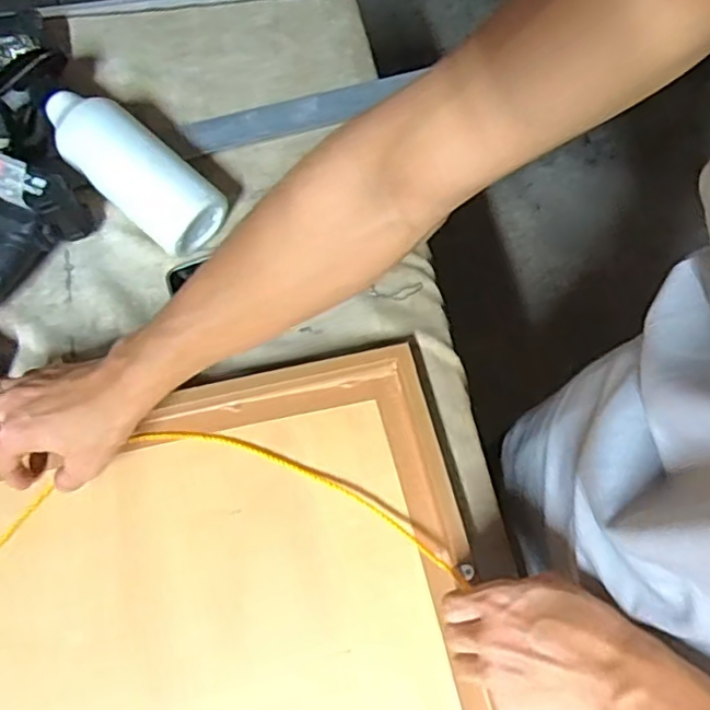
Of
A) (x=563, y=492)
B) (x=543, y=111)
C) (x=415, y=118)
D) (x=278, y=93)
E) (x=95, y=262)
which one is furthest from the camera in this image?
(x=278, y=93)

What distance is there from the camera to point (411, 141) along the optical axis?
0.304 meters

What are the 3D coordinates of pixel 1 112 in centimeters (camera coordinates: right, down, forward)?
(-32.5, -22.3, 60.9)

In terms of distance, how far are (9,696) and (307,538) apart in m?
0.224

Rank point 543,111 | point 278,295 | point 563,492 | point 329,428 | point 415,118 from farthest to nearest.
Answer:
point 329,428, point 563,492, point 278,295, point 415,118, point 543,111

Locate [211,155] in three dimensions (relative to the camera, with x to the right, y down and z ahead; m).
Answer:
(-0.139, -0.193, 0.647)

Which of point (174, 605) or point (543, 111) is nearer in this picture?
point (543, 111)

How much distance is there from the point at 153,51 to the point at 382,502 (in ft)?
1.691

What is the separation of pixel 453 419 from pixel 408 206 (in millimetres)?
276

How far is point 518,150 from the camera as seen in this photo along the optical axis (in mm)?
284

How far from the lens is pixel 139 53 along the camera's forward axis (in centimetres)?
68.8

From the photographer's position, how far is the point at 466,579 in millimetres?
487

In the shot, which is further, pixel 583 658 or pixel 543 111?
pixel 583 658

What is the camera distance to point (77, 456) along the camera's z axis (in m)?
0.463

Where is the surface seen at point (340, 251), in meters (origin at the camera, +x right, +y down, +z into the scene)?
(-0.008, -0.057, 0.367)

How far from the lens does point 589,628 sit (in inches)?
15.30

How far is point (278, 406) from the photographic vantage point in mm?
546

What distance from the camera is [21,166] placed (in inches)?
21.15

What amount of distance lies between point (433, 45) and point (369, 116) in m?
1.638

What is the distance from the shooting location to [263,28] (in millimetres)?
703

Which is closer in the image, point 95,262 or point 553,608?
point 553,608

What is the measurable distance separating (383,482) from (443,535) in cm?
5.8

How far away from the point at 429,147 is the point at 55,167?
458 mm
